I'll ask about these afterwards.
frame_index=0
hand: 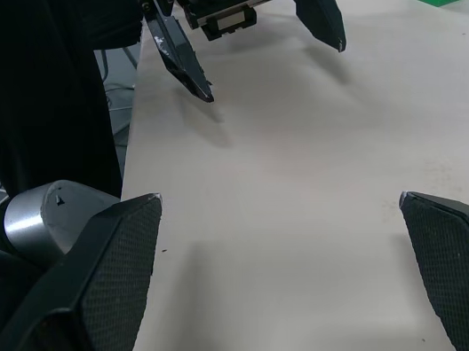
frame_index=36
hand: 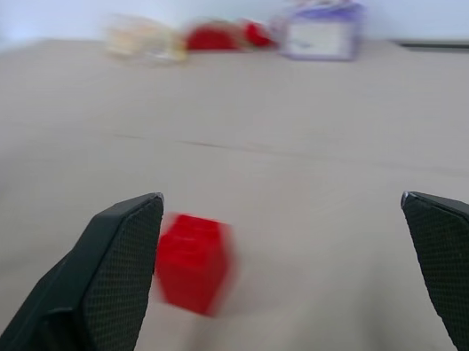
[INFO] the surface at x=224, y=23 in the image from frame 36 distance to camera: 0.58 m.
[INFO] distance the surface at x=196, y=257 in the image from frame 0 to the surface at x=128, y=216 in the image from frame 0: 0.06 m.
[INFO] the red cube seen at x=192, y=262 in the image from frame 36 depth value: 0.16 m.
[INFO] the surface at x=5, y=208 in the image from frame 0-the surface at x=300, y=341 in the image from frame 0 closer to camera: The surface at x=300, y=341 in the image from frame 0.
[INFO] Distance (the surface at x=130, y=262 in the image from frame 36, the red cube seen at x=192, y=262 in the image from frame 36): 0.08 m.
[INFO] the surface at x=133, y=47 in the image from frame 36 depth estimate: 0.59 m.
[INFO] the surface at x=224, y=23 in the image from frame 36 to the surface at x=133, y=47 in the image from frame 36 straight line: 0.16 m.
